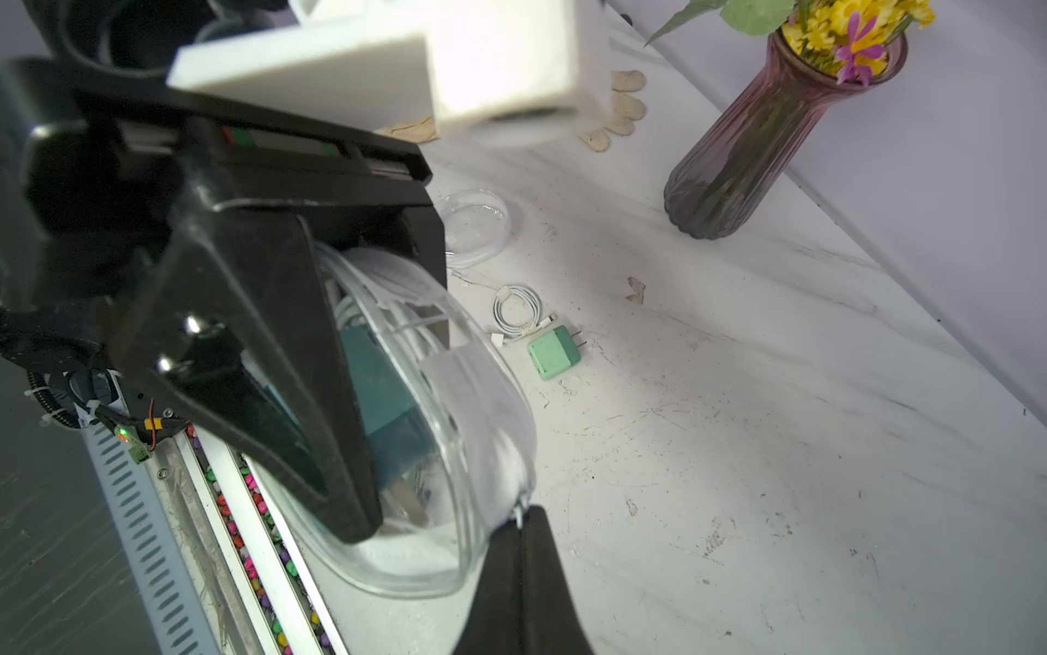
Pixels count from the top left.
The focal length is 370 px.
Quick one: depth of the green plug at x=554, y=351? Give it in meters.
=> 0.39 meters
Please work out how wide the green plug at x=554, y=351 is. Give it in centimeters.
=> 5 centimeters
